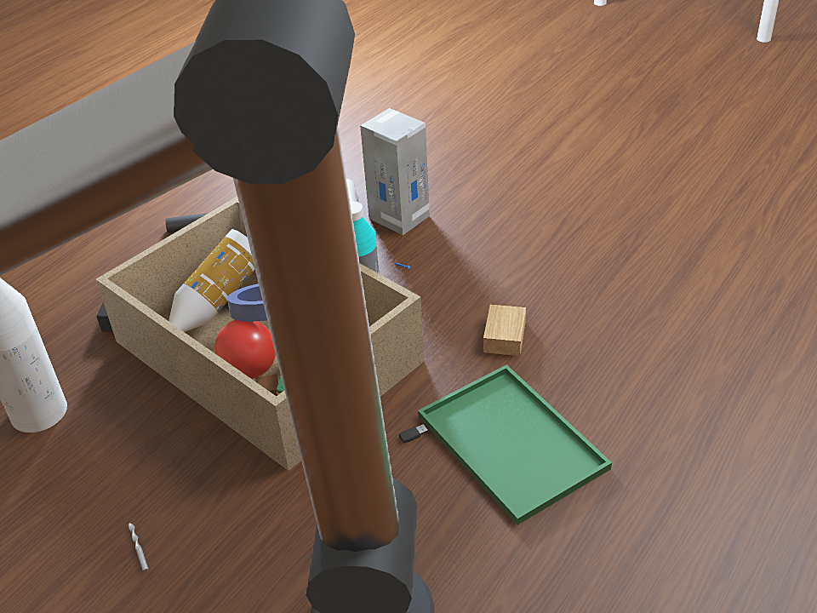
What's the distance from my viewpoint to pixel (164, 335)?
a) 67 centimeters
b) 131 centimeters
b)
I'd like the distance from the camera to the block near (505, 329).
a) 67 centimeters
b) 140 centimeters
b)
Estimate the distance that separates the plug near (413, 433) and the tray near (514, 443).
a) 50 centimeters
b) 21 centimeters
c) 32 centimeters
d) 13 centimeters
d)
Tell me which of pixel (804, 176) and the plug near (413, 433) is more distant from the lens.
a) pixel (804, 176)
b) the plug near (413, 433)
a)
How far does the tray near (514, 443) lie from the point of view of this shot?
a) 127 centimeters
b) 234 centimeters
a)
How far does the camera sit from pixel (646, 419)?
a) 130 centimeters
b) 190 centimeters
a)
